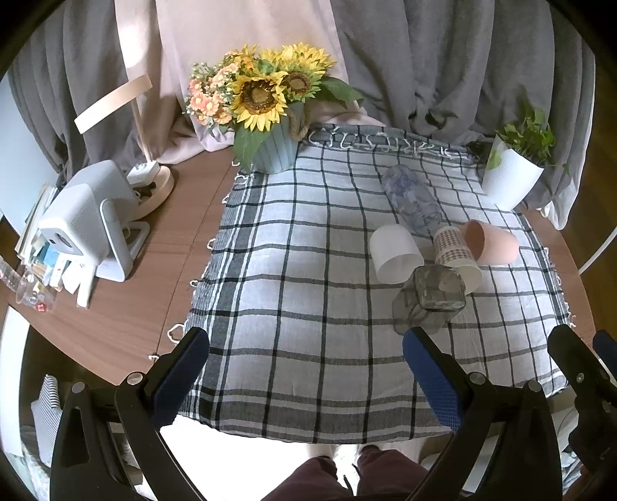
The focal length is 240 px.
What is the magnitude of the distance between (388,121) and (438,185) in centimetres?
22.2

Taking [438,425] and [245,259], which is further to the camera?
[245,259]

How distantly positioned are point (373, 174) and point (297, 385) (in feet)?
1.41

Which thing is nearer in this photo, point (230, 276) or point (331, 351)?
point (331, 351)

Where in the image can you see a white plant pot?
(509, 180)

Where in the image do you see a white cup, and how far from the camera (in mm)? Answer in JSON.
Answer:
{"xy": [395, 254], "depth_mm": 277}

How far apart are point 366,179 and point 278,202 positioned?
190 mm

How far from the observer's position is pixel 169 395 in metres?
0.06

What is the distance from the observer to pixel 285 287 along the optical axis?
32.9 centimetres

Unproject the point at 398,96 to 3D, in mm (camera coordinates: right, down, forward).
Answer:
(212, -379, 415)

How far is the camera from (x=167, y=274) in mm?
352

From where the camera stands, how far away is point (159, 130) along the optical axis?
1.633ft

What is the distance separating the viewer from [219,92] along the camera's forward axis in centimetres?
26.0

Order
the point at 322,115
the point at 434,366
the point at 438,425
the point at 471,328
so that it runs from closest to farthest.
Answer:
the point at 434,366 → the point at 438,425 → the point at 471,328 → the point at 322,115

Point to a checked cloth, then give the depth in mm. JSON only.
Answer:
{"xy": [301, 277], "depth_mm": 337}

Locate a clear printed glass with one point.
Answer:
(413, 200)

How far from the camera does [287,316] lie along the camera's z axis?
30.4cm

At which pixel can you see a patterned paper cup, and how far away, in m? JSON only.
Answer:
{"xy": [457, 256], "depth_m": 0.273}

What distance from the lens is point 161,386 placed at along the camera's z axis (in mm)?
61

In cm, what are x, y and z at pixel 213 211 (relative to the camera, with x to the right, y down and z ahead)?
(-18.1, -9.7, 43.1)

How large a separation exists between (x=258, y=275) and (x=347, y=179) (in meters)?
0.27

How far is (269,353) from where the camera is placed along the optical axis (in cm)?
27.7

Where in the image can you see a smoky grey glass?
(428, 303)
